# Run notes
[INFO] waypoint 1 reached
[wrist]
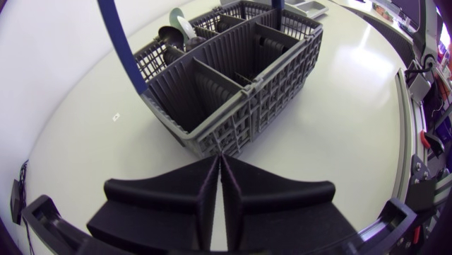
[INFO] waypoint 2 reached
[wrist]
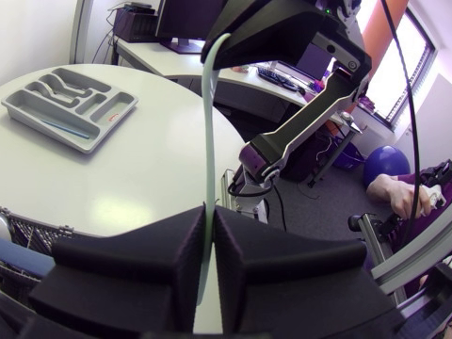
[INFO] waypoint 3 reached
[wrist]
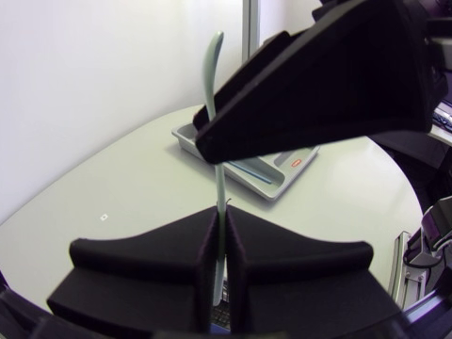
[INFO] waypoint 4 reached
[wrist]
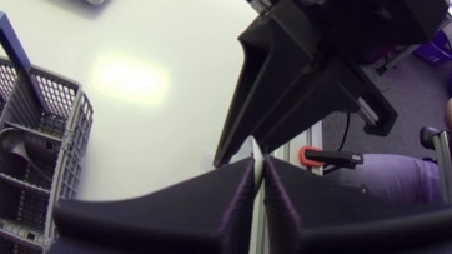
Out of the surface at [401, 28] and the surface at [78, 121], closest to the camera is the surface at [401, 28].
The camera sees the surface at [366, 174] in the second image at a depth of 241.4 centimeters.
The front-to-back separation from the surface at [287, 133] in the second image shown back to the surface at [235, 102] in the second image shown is 187.5 centimeters.
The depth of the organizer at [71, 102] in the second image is 46.6 centimeters.
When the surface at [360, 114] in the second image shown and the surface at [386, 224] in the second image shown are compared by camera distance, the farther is the surface at [360, 114] in the second image shown.
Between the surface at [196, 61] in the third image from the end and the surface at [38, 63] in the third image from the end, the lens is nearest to the surface at [38, 63] in the third image from the end.
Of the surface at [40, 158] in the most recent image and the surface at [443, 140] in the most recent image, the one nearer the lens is the surface at [40, 158] in the most recent image.
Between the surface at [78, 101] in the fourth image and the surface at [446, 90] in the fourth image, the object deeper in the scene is the surface at [446, 90] in the fourth image.
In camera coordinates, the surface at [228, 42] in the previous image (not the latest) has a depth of 100.2 centimeters.
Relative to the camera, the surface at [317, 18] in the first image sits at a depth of 40.0 centimeters.
